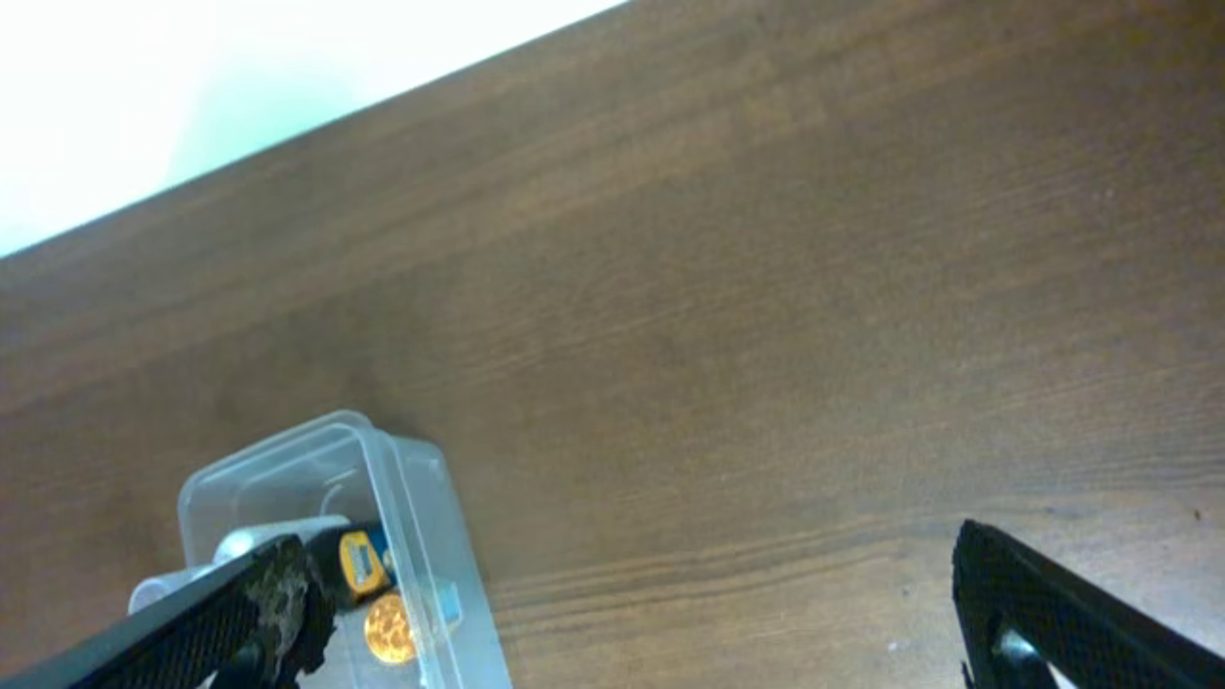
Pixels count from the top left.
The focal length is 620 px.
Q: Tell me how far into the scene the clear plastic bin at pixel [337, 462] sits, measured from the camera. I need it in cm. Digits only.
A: 42.0
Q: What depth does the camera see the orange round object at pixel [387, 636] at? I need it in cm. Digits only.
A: 36.0
